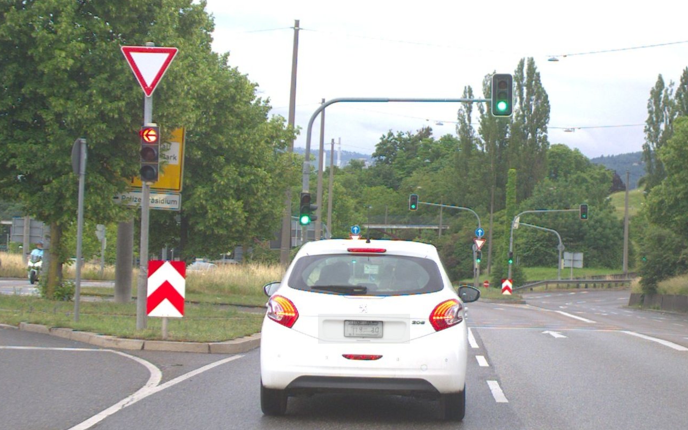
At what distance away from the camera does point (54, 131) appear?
3850cm

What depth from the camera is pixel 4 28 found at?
36830 millimetres

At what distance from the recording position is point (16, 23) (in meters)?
37.7

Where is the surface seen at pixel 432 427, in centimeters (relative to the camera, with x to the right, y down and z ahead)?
(71, 168, 1465)

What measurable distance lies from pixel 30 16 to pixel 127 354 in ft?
50.9

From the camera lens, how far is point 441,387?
1378cm

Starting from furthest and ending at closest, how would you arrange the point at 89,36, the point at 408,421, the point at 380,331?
the point at 89,36 > the point at 408,421 > the point at 380,331

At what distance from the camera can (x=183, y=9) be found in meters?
37.6

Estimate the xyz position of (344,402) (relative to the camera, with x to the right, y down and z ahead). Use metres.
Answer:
(0.01, 1.48, 14.53)

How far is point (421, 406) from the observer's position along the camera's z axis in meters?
14.5

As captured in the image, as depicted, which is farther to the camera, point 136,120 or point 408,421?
point 136,120

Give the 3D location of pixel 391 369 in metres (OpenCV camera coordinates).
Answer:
(0.36, 1.15, 13.79)

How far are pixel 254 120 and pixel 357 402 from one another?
42.3m

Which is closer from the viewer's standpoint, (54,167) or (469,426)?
(469,426)

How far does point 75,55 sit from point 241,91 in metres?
18.5

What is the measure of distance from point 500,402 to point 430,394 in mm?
3554

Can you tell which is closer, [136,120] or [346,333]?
[346,333]

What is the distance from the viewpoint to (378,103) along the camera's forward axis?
151ft

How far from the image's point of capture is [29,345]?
24.2 meters

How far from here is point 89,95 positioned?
37.6 meters

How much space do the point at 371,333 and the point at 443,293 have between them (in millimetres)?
646

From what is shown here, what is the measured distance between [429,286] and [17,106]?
993 inches

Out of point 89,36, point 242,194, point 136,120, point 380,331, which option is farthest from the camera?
point 242,194
